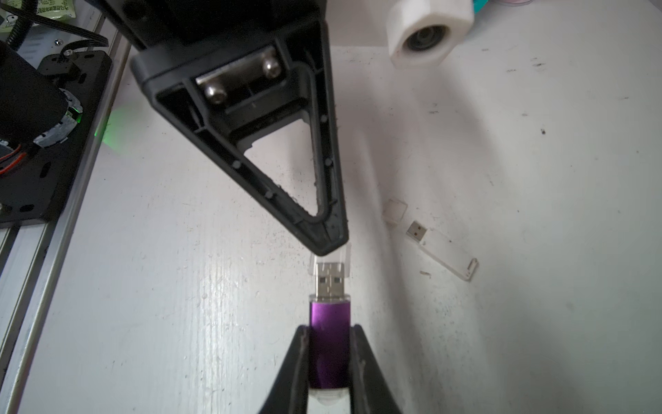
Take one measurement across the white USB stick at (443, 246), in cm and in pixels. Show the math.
Real size ≈ 2.0 cm
Endpoints: (434, 260), (449, 239)
Size in the image = √((449 − 434)² + (260 − 239)²) = 26 px
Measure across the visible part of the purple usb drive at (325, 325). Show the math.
Real size ≈ 1.6 cm
Endpoints: (310, 325), (350, 326)
Size in the image = √((350 − 310)² + (326 − 325)²) = 40 px
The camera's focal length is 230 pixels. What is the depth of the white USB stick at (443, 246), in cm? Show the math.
Distance = focal length × real size / size in the image = 230 × 2.0 / 26 = 17.7 cm
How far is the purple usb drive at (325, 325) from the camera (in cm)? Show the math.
Distance = focal length × real size / size in the image = 230 × 1.6 / 40 = 9.2 cm
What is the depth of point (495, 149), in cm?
22.7
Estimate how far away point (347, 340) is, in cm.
9.2
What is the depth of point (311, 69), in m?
0.083
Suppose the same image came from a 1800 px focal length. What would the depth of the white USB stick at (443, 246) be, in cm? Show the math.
Distance = focal length × real size / size in the image = 1800 × 2.0 / 26 = 138.5 cm
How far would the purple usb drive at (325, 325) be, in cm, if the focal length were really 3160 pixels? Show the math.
Distance = focal length × real size / size in the image = 3160 × 1.6 / 40 = 126.4 cm
